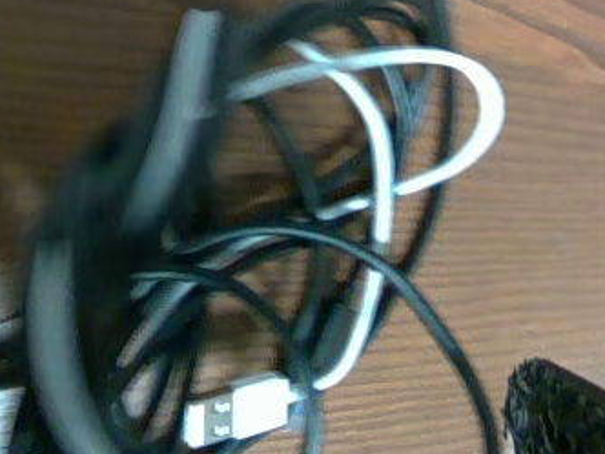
### Euclidean distance, fingertips → the white USB plug at <235, 412>?
71 millimetres.

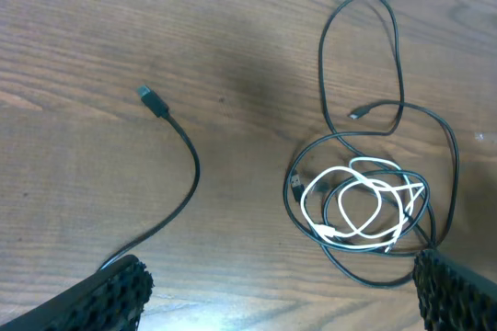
### Euclidean distance, fingertips → the small plug at <150, 96>?
288 millimetres.

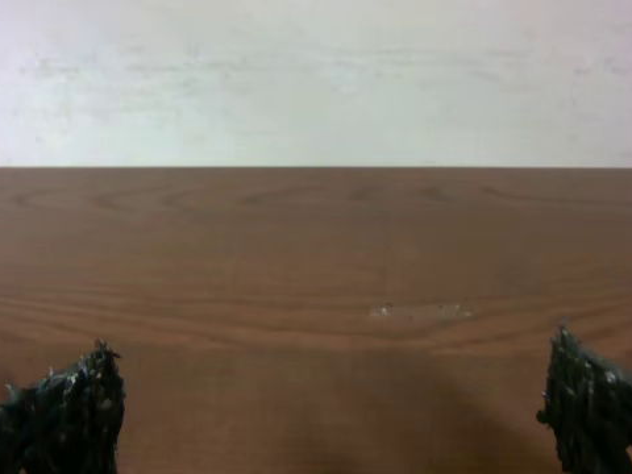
### Euclidean distance, fingertips → the pale scuff at <416, 312>?
265 millimetres.

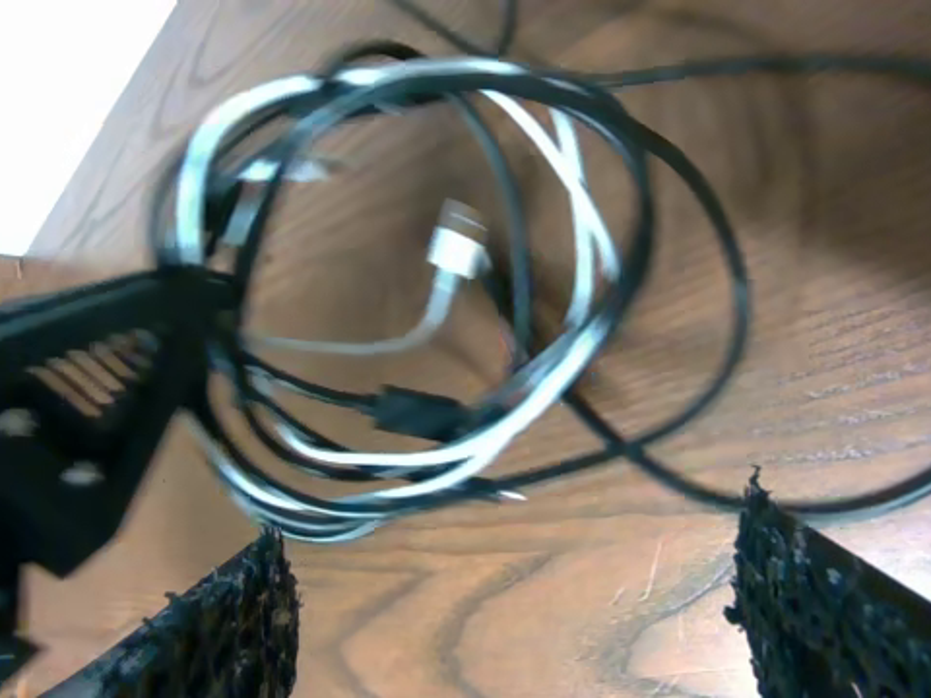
### Euclidean distance, fingertips → the coil at <441, 291>?
230 millimetres.

